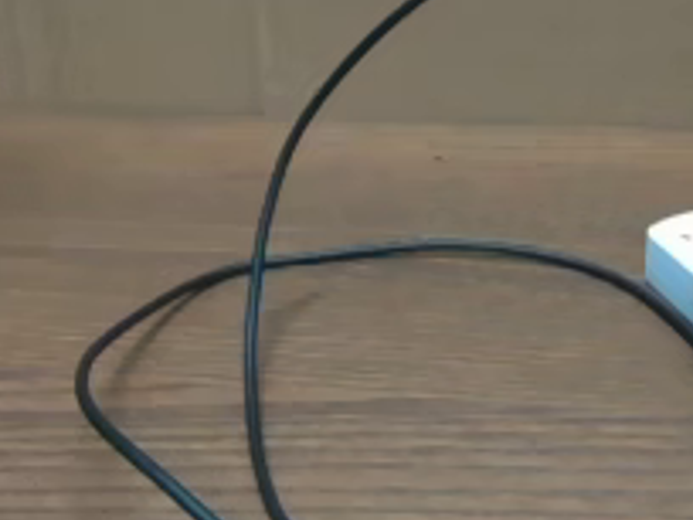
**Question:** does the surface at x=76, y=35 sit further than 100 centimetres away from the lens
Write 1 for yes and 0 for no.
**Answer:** 0

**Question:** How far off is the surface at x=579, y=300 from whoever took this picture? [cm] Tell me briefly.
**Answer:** Relative to the camera, the surface at x=579, y=300 sits at a depth of 47 centimetres.

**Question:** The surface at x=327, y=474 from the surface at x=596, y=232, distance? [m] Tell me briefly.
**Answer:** Taking depth into account, the surface at x=327, y=474 and the surface at x=596, y=232 are 0.20 metres apart.

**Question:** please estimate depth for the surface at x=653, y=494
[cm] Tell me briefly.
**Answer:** Measured from the camera, the surface at x=653, y=494 is 37 centimetres away.

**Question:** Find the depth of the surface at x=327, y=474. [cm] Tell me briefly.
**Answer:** In camera coordinates, the surface at x=327, y=474 has a depth of 39 centimetres.

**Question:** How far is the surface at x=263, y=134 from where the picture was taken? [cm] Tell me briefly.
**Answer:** In camera coordinates, the surface at x=263, y=134 has a depth of 63 centimetres.

